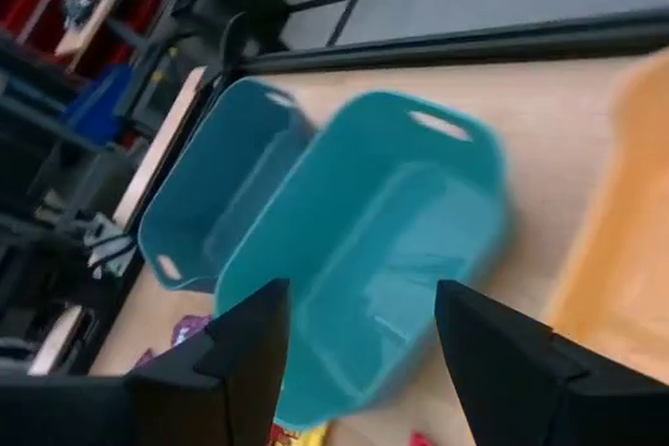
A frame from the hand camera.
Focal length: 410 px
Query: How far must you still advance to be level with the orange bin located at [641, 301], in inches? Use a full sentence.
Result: Along the gripper's pointing direction, the orange bin located at [641, 301] lies ahead of the fingertips by 3.4in.
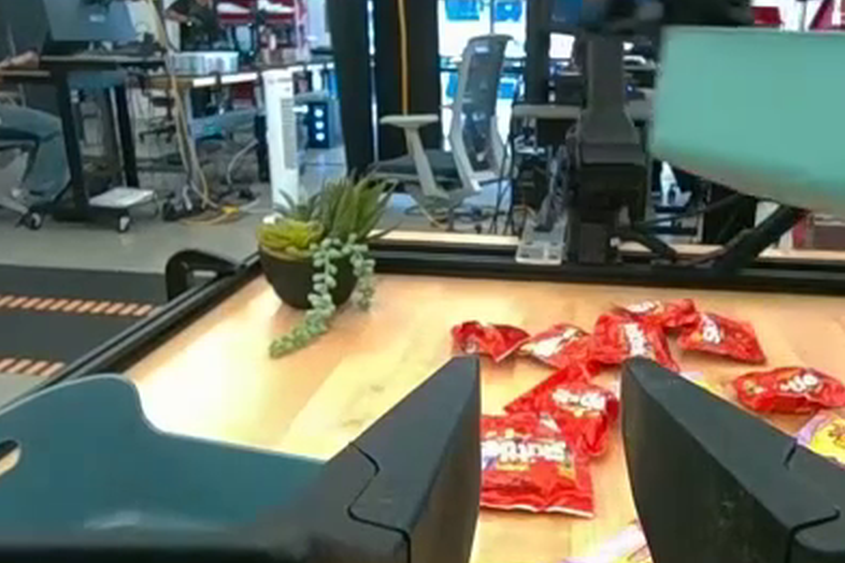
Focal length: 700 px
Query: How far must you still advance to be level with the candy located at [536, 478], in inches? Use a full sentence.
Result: Along the gripper's pointing direction, the candy located at [536, 478] lies ahead of the fingertips by 9.0in.
